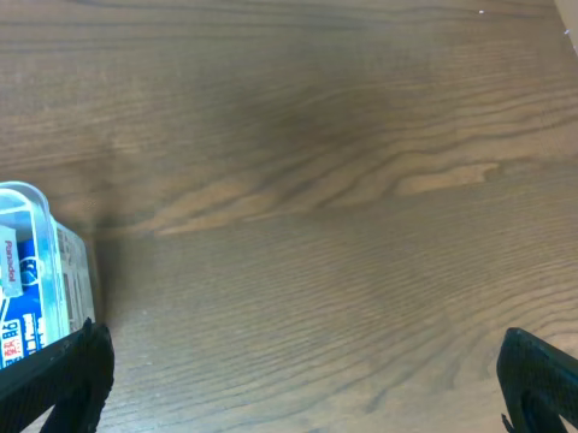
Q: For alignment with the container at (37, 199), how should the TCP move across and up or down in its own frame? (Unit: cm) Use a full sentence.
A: The alignment correction needed for the container at (37, 199) in the end effector's frame is 16.7 centimeters left and 2.0 centimeters down.
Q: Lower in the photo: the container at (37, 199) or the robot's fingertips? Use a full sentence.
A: The robot's fingertips are lower in the photo.
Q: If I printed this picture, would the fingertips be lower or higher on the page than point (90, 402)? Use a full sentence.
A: In the picture, the fingertips appear higher than point (90, 402).
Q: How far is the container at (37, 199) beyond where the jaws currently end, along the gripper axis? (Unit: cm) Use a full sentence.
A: Measured along the approach axis, the fingertips are short of the container at (37, 199) by 15.1 centimeters.
